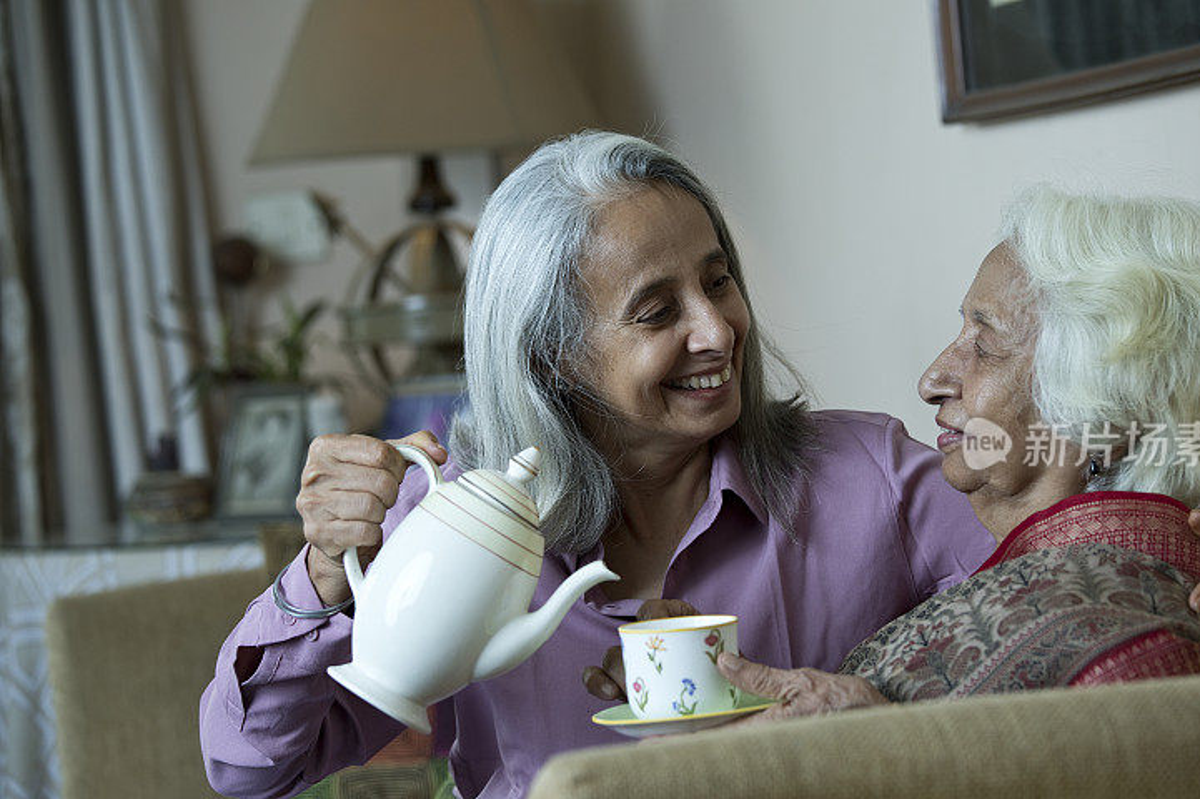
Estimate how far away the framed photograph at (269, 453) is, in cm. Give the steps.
Edges: (269, 386), (259, 520)
Physical size ≈ 25.5 cm
Size in pixels = √((269 − 259)² + (520 − 386)²) = 134 px
Focal length ≈ 1440 px
Distance from the camera = focal length × physical size ÷ size in pixels = 1440 × 25.5 ÷ 134 = 274.0 cm
